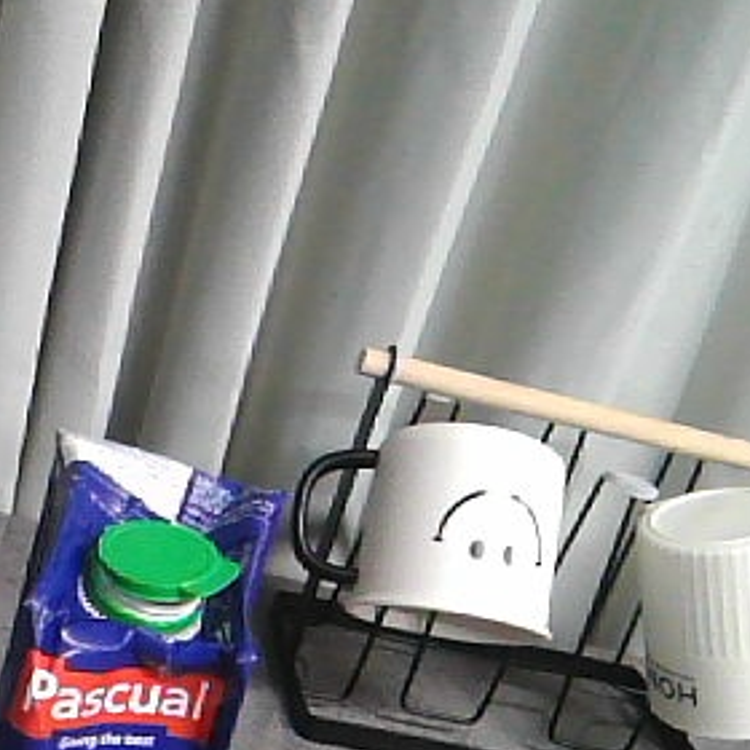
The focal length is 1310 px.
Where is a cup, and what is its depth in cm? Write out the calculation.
Location: (462, 512)
Opposite edges: (416, 608), (436, 425)
Size in pixels = sqrt((436 - 416)**2 + (608 - 425)**2) = 184 px
Physical size ~ 8.4 cm
Distance = focal length * physical size / size in pixels = 1310 * 8.4 / 184 = 59.8 cm
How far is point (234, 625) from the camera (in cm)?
31.6
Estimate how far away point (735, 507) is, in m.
0.622
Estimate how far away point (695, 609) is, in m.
0.607
